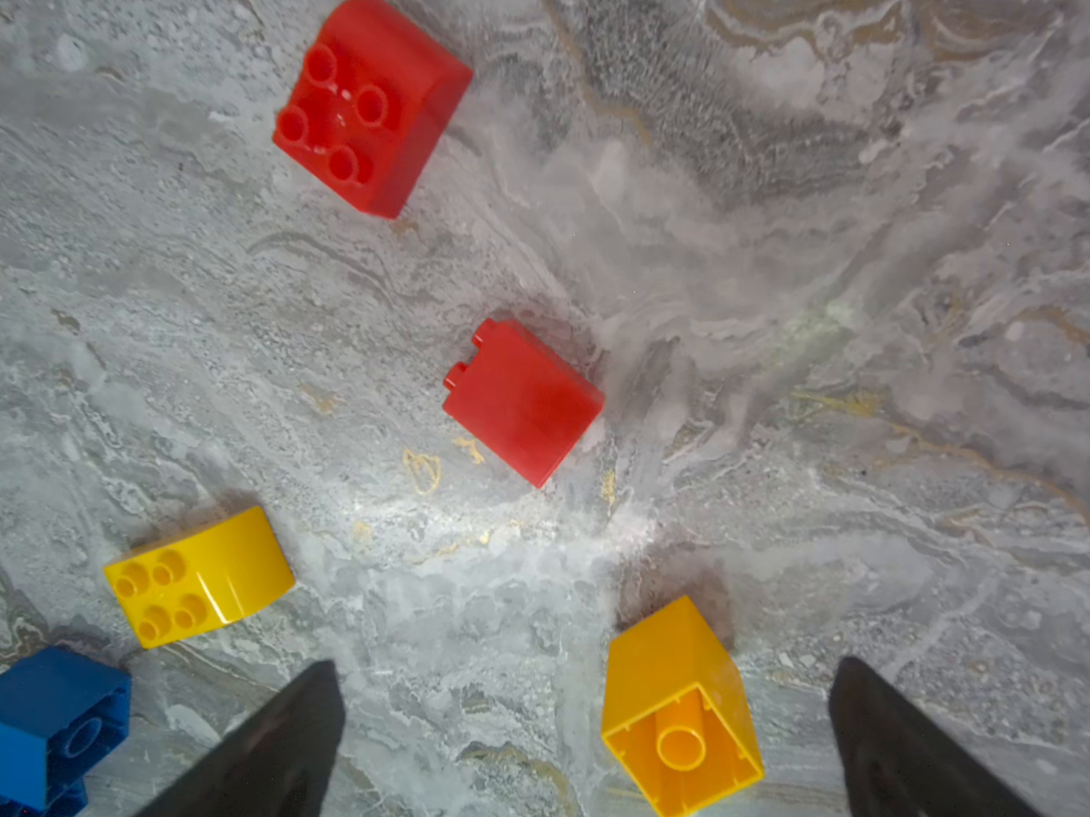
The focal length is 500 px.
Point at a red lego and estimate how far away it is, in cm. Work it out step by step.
Pixel: (378, 93)
Edges: (325, 183), (412, 23)
Span in the image = sqrt((412 - 325)^2 + (183 - 23)^2) = 182 px
Actual span ≈ 4.9 cm
Depth = focal length * actual span / span in the image = 500 * 4.9 / 182 = 13.5 cm
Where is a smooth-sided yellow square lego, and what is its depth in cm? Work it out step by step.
Pixel: (205, 579)
Edges: (184, 537), (219, 626)
Span in the image = sqrt((219 - 184)^2 + (626 - 537)^2) = 96 px
Actual span ≈ 3.1 cm
Depth = focal length * actual span / span in the image = 500 * 3.1 / 96 = 16.1 cm
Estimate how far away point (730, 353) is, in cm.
15.3
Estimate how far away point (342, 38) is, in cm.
13.1
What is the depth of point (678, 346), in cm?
15.4
